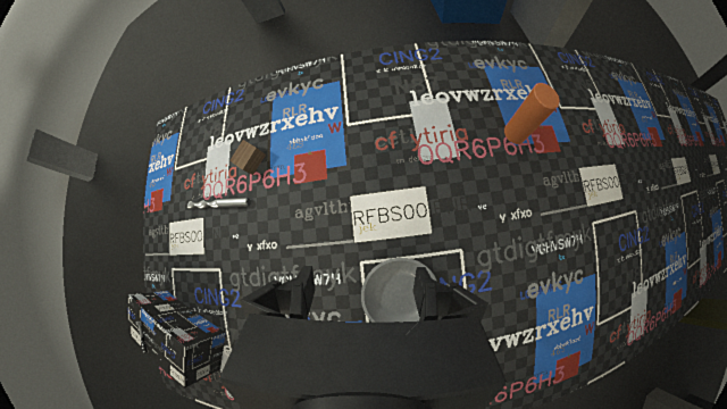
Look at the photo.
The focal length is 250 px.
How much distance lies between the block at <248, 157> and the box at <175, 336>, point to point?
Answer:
approximately 239 millimetres
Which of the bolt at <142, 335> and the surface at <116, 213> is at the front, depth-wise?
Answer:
the bolt at <142, 335>
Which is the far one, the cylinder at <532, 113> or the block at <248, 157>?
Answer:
the block
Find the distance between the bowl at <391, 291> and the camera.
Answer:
approximately 252 millimetres
